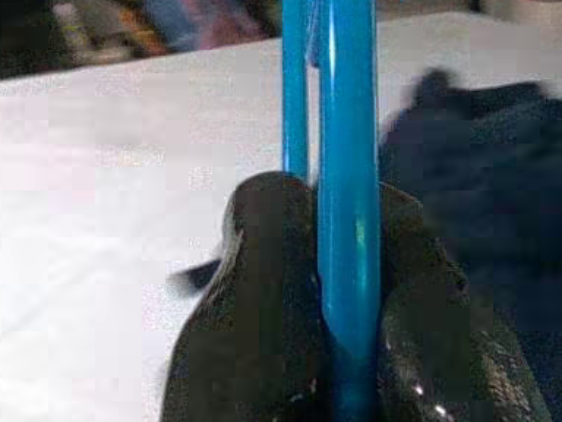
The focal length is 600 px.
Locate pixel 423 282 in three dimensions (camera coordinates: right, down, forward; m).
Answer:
(0.016, 0.008, 0.067)

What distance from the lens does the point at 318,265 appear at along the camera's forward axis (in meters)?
0.068

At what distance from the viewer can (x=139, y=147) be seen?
525 mm

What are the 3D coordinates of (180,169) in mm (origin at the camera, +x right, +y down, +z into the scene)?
(-81, -34, 478)

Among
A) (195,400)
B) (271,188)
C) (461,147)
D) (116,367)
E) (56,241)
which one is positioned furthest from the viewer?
(56,241)

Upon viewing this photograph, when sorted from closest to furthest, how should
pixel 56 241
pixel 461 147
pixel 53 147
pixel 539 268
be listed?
pixel 539 268 < pixel 461 147 < pixel 56 241 < pixel 53 147

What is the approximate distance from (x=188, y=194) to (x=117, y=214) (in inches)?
2.05

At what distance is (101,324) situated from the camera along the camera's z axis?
32.1 centimetres

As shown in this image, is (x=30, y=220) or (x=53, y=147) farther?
(x=53, y=147)

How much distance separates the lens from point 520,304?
199 millimetres

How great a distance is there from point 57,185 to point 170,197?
10.3 centimetres

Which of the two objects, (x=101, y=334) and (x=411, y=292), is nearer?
(x=411, y=292)

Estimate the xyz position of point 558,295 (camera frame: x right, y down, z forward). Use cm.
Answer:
(9.0, 2.7, 19.4)

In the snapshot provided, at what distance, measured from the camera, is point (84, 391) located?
0.918 feet

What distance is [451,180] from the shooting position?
22.2cm

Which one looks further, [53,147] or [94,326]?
[53,147]

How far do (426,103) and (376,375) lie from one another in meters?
0.355

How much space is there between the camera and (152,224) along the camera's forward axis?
1.332 feet

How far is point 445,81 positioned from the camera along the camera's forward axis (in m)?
0.419

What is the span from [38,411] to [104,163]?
0.876 feet

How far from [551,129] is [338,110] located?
0.614 ft

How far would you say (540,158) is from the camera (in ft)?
0.692

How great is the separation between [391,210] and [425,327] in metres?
0.021
